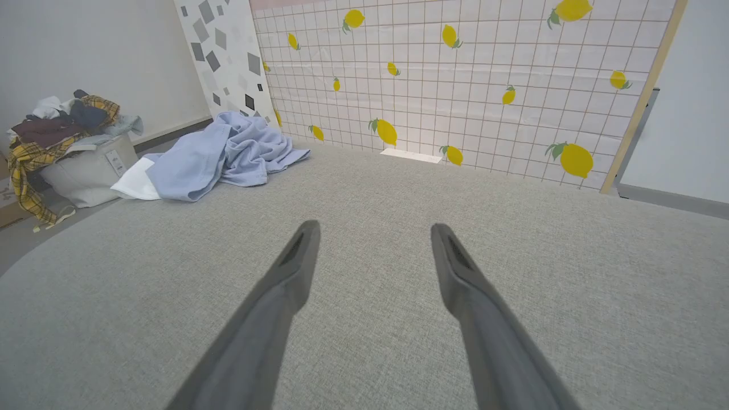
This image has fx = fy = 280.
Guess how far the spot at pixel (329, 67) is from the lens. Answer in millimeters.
About 1011 mm

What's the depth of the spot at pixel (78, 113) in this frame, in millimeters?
About 1043 mm

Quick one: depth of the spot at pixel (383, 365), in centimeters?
About 18.6 cm

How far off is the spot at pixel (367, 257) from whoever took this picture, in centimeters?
About 26.6 cm

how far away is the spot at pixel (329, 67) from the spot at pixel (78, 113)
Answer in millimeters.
About 997 mm

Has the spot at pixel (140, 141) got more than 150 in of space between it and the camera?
No

